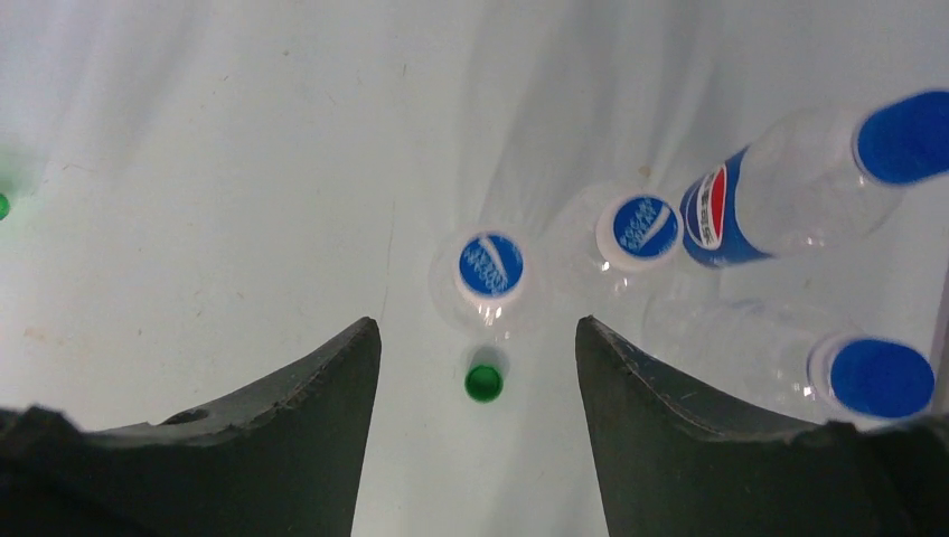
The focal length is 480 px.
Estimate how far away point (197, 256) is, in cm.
40.2
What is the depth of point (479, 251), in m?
0.187
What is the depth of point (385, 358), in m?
0.391
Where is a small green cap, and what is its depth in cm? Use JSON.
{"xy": [482, 379], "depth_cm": 38.5}
